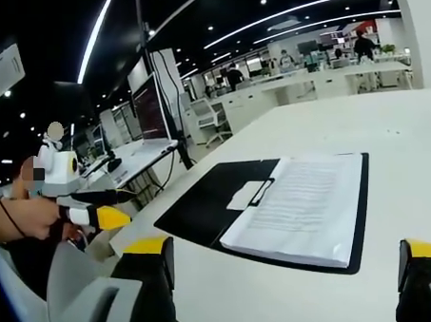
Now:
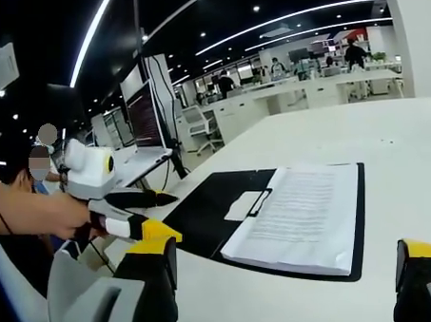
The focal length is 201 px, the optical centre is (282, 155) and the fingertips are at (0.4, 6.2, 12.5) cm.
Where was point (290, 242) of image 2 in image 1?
[290, 232]
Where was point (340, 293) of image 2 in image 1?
[339, 285]
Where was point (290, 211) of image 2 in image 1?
[291, 200]
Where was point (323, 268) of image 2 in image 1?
[321, 259]
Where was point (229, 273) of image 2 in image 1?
[228, 262]
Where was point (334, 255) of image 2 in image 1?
[332, 246]
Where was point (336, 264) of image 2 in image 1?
[334, 255]
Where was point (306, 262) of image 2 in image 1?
[305, 253]
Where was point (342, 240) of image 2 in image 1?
[342, 231]
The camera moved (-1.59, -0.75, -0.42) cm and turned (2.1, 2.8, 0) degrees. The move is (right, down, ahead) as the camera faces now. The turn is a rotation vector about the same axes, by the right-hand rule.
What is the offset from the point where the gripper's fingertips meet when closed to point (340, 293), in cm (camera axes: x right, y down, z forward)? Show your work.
In image 1: (339, 285)
Lens distortion: too large to triangulate
Depth by eye ≈ 20.6 cm
Right of the camera ≈ 7.3 cm
Down from the camera ≈ 17.8 cm
Offset = (right, down, depth) − fingertips = (7.3, 17.8, 20.6) − (0.4, 6.2, 12.5) = (6.9, 11.6, 8.1) cm
Would the fingertips close on that exact spot? no
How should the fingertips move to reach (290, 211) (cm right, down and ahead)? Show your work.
In image 1: (291, 200)
Lens distortion: small
Without the rotation = (291, 200) rotated by (-2.1, -2.8, 0) degrees = (281, 208)
Disparity in x = 281 − 290 = -9 px, too small to triangulate
Depth by eye ≈ 37.2 cm
Right of the camera ≈ 1.5 cm
Down from the camera ≈ 10.6 cm
Offset = (right, down, depth) − fingertips = (1.5, 10.6, 37.2) − (0.4, 6.2, 12.5) = (1.1, 4.4, 24.7) cm
Would the fingertips close on that exact spot? no
